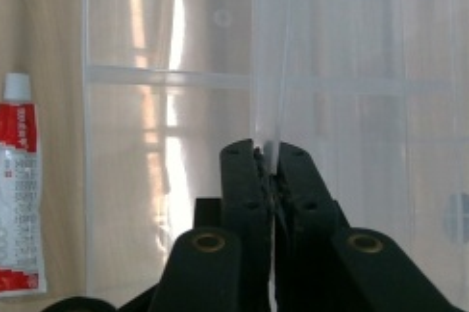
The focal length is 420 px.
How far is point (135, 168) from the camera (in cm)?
28.8
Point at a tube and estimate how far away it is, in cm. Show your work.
Pixel: (16, 185)
Opposite edges: (16, 74), (16, 295)
Span in pixels = 295 - 74 = 221 px
True span ≈ 13.6 cm
Distance from the camera = focal length · true span / span in pixels = 420 · 13.6 / 221 = 25.8 cm
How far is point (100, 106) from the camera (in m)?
0.281
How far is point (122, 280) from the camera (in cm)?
28.6
